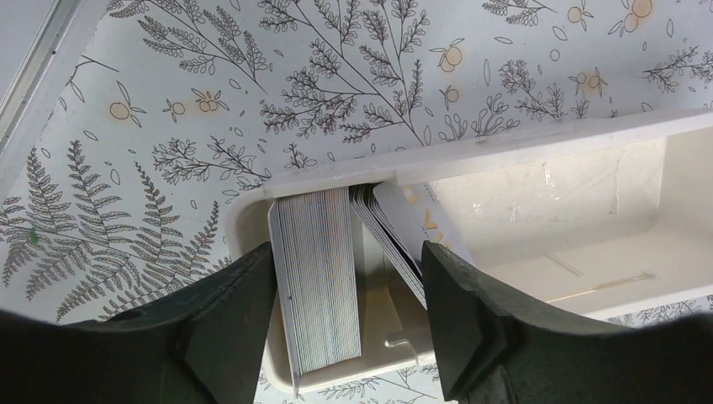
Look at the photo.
Projected onto the approach axis, the distance from the fingertips to the pale VIP card near (409,204) comes to 1cm.
With respect to the fingers, the pale VIP card near (409,204) is located on the right.
